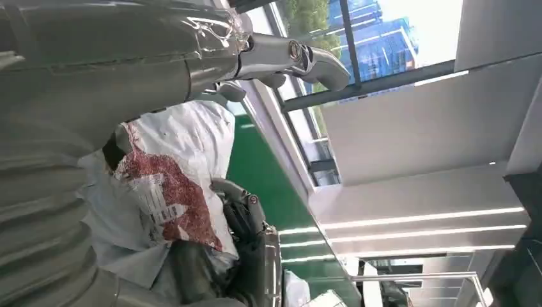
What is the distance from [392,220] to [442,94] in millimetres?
1409

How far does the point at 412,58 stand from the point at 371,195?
1600 millimetres

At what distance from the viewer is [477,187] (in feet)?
9.47

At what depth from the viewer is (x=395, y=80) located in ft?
8.71

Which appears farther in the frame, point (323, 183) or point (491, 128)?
point (323, 183)

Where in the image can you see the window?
[357, 39]

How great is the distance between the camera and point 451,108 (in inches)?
103.12

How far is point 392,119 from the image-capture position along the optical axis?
281.1 centimetres

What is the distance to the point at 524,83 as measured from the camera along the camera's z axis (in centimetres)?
235.8

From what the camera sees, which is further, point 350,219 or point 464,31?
point 350,219

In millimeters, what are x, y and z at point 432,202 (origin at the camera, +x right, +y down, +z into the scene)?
(1717, 529, 2977)

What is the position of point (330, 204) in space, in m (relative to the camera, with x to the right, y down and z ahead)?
(0.696, 0.639, 3.489)

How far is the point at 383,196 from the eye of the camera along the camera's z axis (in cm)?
325.2

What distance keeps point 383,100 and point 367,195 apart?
3.976 feet

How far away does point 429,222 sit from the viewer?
2927mm

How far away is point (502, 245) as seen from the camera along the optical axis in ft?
9.47

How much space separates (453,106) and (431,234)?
4.585 ft
